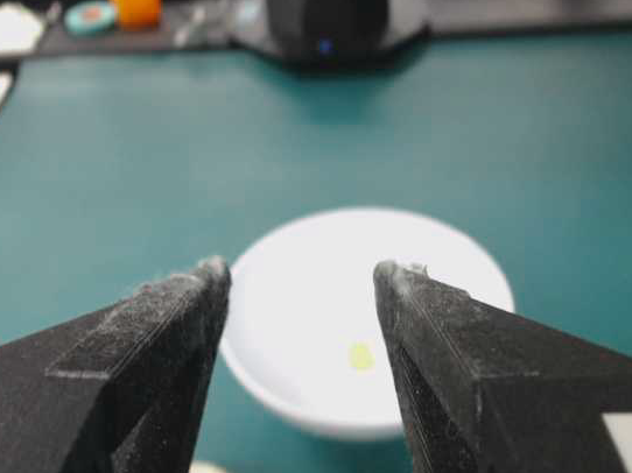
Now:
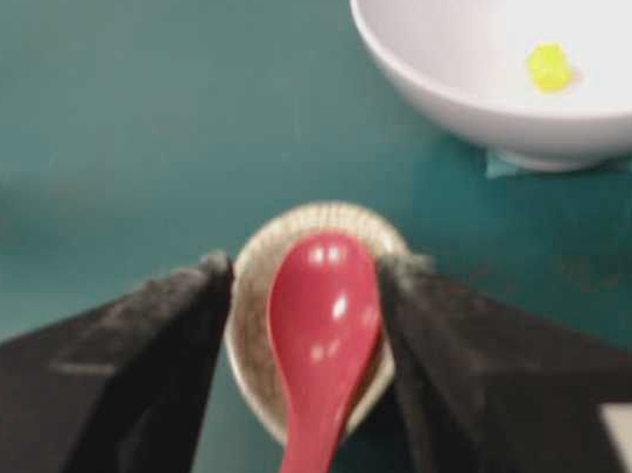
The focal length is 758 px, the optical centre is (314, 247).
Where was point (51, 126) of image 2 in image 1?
out of view
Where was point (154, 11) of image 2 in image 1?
[79, 267]
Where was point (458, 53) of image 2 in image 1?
[301, 340]
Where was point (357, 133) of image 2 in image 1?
[226, 393]
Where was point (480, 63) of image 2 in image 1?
[317, 348]
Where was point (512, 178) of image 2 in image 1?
[331, 440]
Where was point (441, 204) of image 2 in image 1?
[280, 458]
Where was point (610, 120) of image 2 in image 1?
[379, 427]
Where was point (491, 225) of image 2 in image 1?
out of view
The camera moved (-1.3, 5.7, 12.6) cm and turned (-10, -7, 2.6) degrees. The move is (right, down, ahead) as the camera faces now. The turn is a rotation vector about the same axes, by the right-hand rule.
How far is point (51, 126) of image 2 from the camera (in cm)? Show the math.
Same point in image 1: out of view, so can't triangulate
Depth by eye ≈ 36.5 cm
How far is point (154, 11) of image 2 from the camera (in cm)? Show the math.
Same point in image 1: (79, 267)
Lens distortion: small
With the camera's turn undone = (79, 267) rotated by (10, 7, -2.6) degrees = (174, 144)
Parallax in y = 144 - 11 = 133 px
Pixels from centre = 144 - 247 = -103 px
Depth = (focal length * move down - pixels from centre * move ahead) / parallax = (758 * 5.7 - (-103) * 12.6) / 133 = (4320.6 - (-1297.8)) / 133 = 5618.4 / 133 = 42.2 cm
